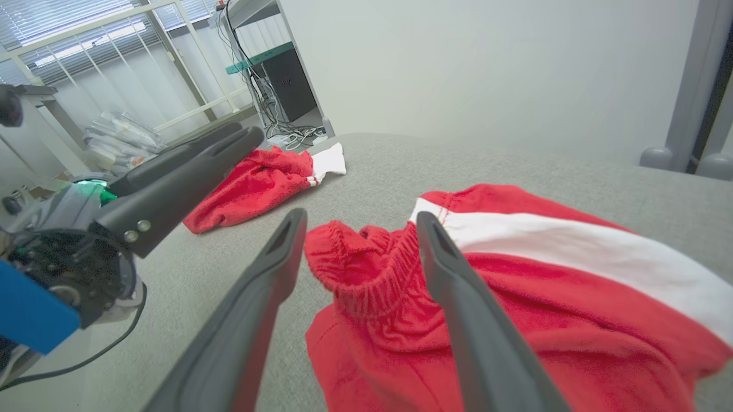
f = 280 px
the spot at pixel (337, 130) observed depth	108.3 cm
the spot at pixel (596, 184) minus the spot at pixel (489, 313) depth	16.3 cm
depth of the spot at pixel (247, 79)	181.6 cm
nearest to cam (the spot at pixel (410, 30)|the spot at pixel (82, 342))	the spot at pixel (82, 342)
the spot at pixel (82, 342) → the spot at pixel (247, 79) length	187.1 cm
camera-to-spot at pixel (86, 94) distance	215.5 cm
